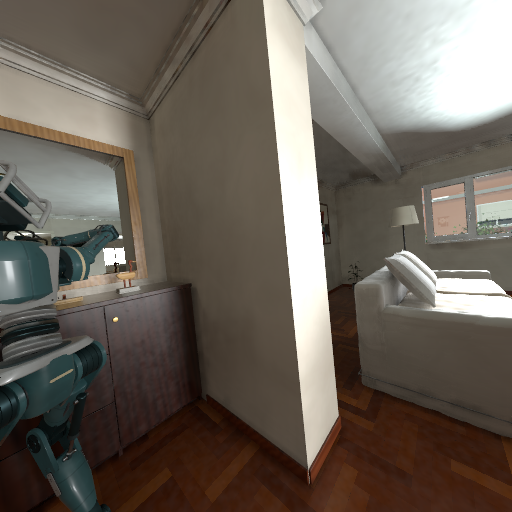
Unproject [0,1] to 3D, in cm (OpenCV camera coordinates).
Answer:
(-128.0, -127.5, 99.2)

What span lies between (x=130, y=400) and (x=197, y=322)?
1.885 ft

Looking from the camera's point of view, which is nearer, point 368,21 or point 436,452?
point 436,452

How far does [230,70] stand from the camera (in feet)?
3.431

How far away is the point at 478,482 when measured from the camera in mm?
875

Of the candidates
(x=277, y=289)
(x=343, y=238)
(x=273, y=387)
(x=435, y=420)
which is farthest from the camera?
(x=343, y=238)

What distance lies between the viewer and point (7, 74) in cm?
120.4

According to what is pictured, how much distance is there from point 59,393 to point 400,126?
3690 millimetres

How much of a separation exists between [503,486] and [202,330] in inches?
65.01

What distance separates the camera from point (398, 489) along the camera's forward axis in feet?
2.882

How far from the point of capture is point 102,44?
1.230 m

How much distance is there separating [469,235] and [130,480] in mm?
5106

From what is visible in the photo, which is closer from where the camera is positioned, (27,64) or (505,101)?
(27,64)

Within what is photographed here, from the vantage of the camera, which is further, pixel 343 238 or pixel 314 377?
pixel 343 238

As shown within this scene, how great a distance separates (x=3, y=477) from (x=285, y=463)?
1.243 meters

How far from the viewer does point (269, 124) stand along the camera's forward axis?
90.8 centimetres

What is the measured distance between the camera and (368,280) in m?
1.564

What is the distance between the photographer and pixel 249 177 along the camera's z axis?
102.1 cm

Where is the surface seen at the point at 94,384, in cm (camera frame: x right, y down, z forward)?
(-87.8, 69.8, 107.6)

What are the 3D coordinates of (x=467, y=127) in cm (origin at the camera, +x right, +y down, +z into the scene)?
(285.5, -173.5, 267.3)

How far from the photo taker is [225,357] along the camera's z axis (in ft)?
4.285

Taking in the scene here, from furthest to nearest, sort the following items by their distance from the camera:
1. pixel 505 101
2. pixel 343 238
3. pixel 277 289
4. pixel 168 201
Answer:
pixel 343 238, pixel 505 101, pixel 168 201, pixel 277 289

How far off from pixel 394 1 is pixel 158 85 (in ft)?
5.271
